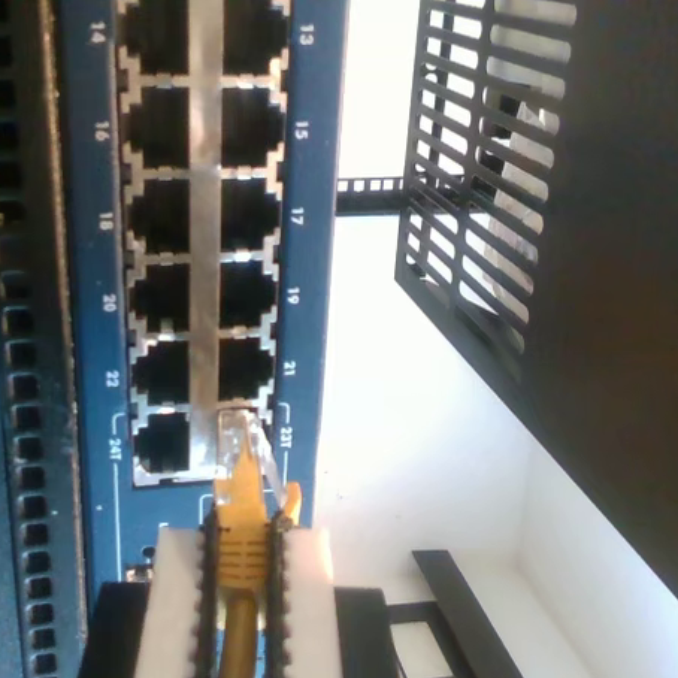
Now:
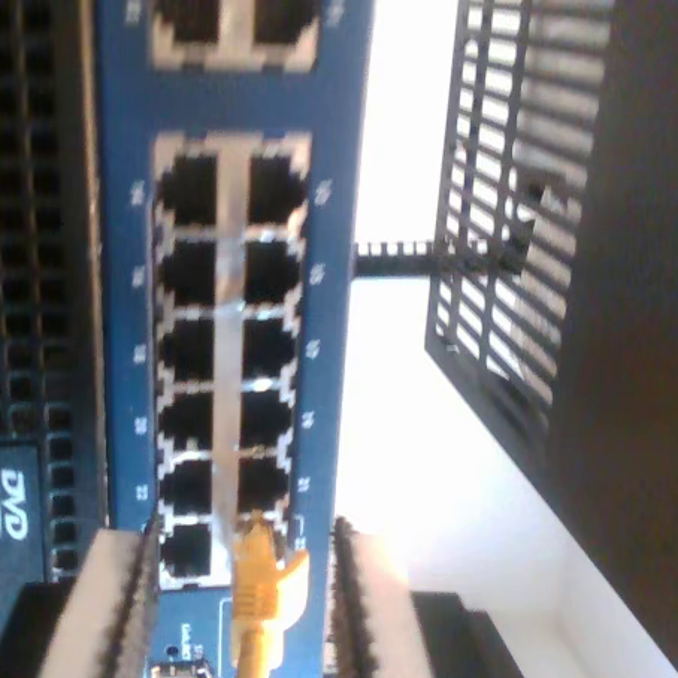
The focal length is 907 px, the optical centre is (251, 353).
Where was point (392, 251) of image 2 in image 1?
[358, 188]
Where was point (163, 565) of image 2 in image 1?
[137, 459]
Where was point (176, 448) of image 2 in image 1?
[150, 329]
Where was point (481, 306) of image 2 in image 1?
[453, 231]
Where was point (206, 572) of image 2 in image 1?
[185, 467]
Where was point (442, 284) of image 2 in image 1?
[413, 213]
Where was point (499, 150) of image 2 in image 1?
[472, 67]
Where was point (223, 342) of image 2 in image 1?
[199, 207]
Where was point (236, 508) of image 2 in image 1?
[217, 395]
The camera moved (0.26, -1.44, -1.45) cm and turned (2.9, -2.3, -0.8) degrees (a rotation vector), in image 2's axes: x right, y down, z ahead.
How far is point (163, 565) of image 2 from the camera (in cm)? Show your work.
In image 1: (137, 459)
Lens distortion: small
With the camera's turn undone = (137, 459) rotated by (-2.9, 2.3, 0.8) degrees = (171, 504)
Disparity in y = 504 − 565 = -61 px
Pixels from centre = 504 − 353 = 151 px
Depth = (focal length × move down − pixels from centre × move ahead) / disparity = (907 × (-1.44) − 151 × (-1.45)) / (-61) = (-1306.08 − (-218.95)) / (-61) = -1087.13 / (-61) = 17.8 cm
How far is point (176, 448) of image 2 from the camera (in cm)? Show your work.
In image 1: (150, 329)
Lens distortion: small
With the camera's turn undone = (150, 329) rotated by (-2.9, 2.3, 0.8) degrees = (187, 374)
Disparity in y = 374 − 448 = -74 px
Pixels from centre = 374 − 353 = 21 px
Depth = (focal length × move down − pixels from centre × move ahead) / disparity = (907 × (-1.44) − 21 × (-1.45)) / (-74) = (-1306.08 − (-30.45)) / (-74) = -1275.63 / (-74) = 17.2 cm
